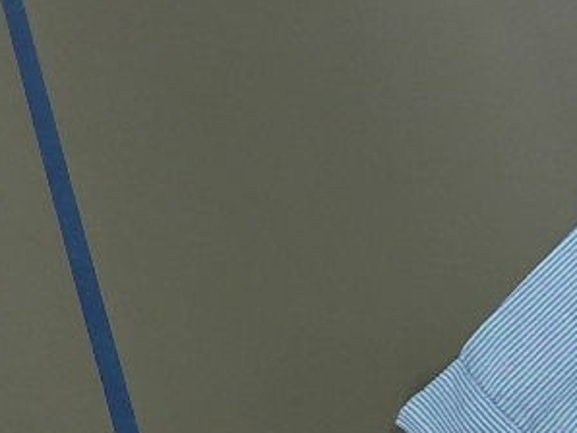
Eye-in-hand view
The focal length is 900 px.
Prompt: What's the camera depth reading for the spot at (171, 287)?
Response: 0.423m

Prompt: how far is it the spot at (440, 424) to the spot at (171, 287)
Response: 0.138m

Prompt: Can you measure the spot at (264, 124) to the spot at (335, 91)?
Response: 0.039m

Prompt: The spot at (380, 109) to the spot at (204, 259), how far?
Response: 0.112m

Prompt: How far from the camera would you say the spot at (204, 259) is?
Response: 0.426m

Prompt: Work out which of the spot at (380, 109) and the spot at (440, 424) is closer to the camera.
Response: the spot at (440, 424)

Prompt: Camera distance of the spot at (264, 124)?
Response: 0.444m

